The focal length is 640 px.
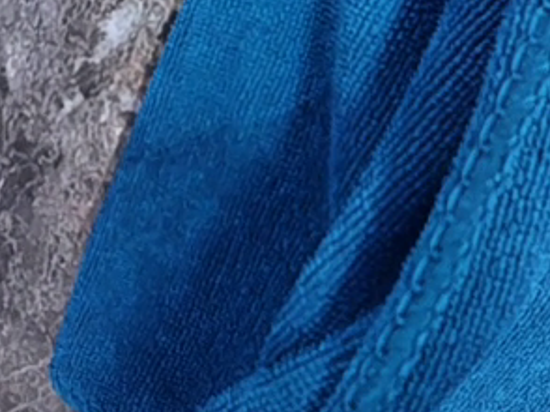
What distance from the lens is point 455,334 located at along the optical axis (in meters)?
0.091

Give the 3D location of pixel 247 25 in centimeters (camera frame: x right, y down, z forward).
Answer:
(-0.5, -3.4, 11.8)

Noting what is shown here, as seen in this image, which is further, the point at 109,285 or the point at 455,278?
the point at 109,285

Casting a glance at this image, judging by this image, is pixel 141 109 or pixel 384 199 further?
pixel 141 109

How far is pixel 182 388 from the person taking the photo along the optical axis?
0.144 metres

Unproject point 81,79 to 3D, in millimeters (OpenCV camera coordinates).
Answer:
(-42, -27, 132)

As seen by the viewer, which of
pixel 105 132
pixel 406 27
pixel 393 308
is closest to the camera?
pixel 393 308

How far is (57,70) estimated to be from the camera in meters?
0.133

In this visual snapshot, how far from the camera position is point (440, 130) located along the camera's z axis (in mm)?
97

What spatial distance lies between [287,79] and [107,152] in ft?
0.144

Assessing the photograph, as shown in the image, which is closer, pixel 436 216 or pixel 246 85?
pixel 436 216

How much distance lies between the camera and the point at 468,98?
0.312ft

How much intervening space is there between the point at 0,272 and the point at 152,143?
5.9 cm

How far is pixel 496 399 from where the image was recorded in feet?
0.425

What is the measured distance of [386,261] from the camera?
3.90 inches

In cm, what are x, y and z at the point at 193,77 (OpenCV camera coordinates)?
(-1.6, -2.5, 12.3)

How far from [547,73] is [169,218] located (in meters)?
0.080

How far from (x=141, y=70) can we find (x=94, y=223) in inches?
1.47

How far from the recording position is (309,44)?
0.379 ft

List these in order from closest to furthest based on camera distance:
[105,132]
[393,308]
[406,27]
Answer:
[393,308], [406,27], [105,132]

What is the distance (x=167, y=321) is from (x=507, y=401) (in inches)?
3.01

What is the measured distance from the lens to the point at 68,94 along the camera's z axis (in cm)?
13.4
